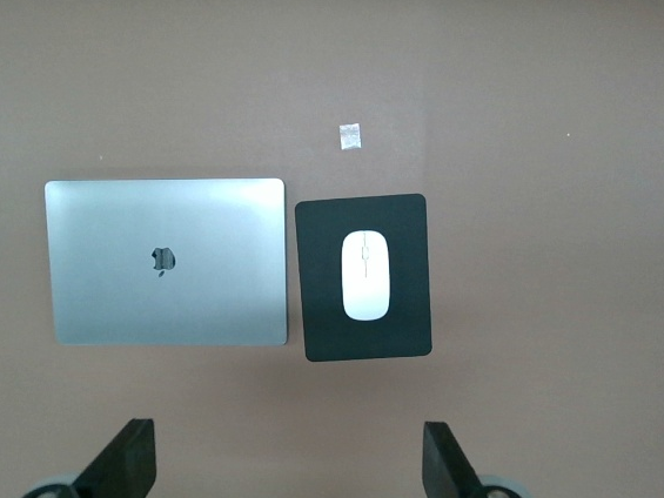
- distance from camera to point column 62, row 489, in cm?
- Around 10.7 centimetres
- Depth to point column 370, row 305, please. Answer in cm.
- Around 58.3 centimetres
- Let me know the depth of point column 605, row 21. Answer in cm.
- Around 55.5 centimetres
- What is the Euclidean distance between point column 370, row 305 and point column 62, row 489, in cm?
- Around 49.0 centimetres
